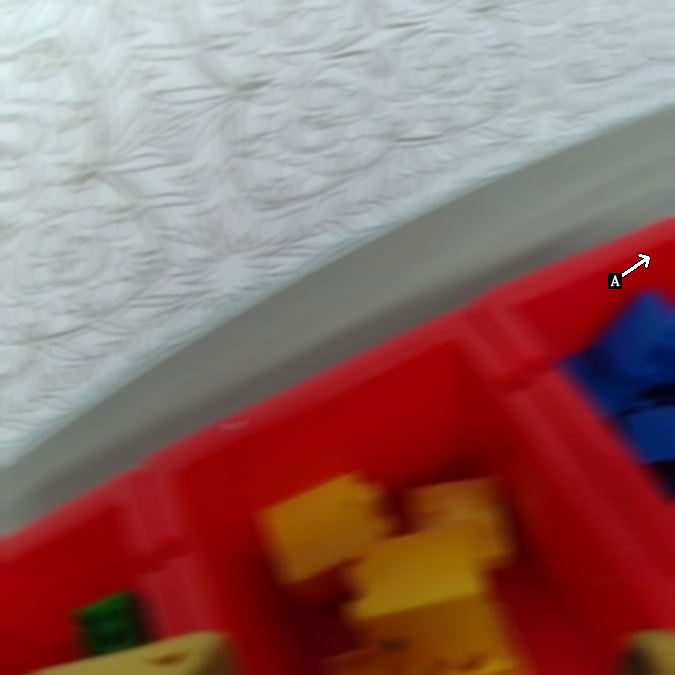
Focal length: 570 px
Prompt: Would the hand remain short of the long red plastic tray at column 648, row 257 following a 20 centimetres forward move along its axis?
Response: No

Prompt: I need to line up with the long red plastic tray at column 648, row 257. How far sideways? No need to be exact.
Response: For the long red plastic tray at column 648, row 257: 9 centimetres right.

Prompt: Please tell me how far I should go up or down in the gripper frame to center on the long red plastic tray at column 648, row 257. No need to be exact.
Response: Move 4 centimetres up.

